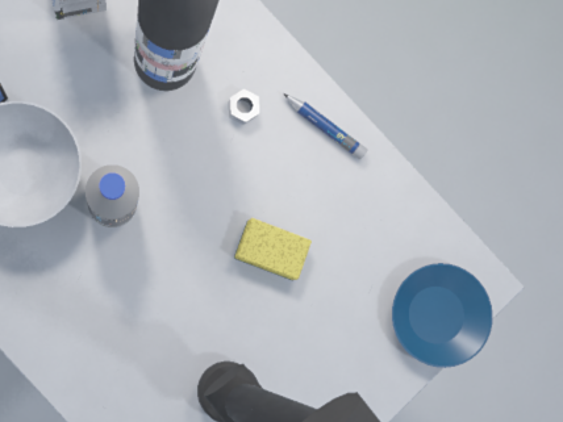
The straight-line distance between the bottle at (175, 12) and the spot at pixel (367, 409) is 46 cm.
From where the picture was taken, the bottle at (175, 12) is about 74 cm away.
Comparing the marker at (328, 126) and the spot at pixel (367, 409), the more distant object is the marker at (328, 126).
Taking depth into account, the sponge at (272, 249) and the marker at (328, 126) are 19 cm apart.
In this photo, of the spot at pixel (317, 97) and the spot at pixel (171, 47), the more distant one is the spot at pixel (317, 97).
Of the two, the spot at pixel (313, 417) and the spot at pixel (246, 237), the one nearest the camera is the spot at pixel (313, 417).
